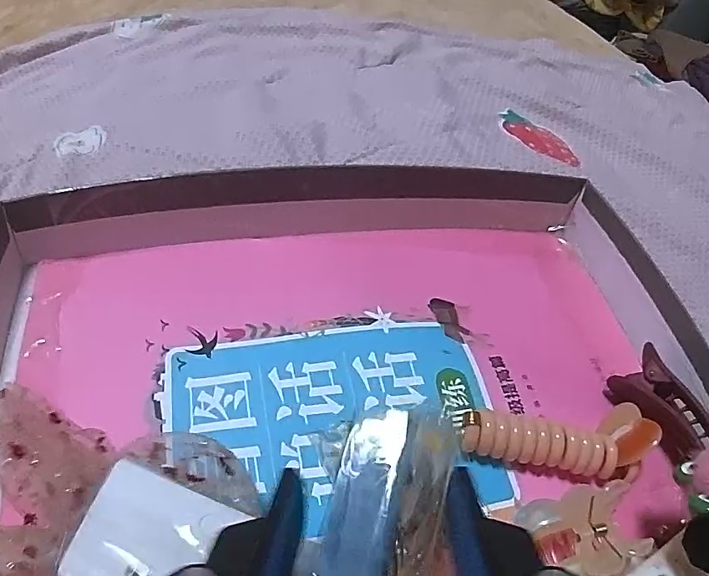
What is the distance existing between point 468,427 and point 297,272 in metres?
0.103

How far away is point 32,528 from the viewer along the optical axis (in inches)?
4.40

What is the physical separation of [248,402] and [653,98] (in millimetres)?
564

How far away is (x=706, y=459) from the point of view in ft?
0.398

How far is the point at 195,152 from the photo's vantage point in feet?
0.908

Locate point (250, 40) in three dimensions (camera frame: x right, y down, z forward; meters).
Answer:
(-0.089, -0.215, 0.402)

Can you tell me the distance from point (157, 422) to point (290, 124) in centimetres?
20.6

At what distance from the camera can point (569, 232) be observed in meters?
0.276

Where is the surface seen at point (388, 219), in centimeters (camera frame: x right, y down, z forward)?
(1.7, -3.4, 25.3)

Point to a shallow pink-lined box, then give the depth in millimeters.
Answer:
(290,198), 235 millimeters

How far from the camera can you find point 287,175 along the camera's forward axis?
229 millimetres

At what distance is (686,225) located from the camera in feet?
1.007

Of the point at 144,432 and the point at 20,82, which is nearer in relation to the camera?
the point at 144,432

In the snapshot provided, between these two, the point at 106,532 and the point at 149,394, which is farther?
the point at 149,394

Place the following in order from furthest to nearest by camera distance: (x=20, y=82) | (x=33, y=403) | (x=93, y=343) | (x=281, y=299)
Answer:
1. (x=20, y=82)
2. (x=281, y=299)
3. (x=93, y=343)
4. (x=33, y=403)

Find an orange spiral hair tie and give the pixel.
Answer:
(540,444)

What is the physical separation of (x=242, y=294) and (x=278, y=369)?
0.142 ft

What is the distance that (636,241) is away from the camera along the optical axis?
23.2 centimetres

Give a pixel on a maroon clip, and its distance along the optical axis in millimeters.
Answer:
(665,390), 181 millimeters

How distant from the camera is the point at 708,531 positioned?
103mm
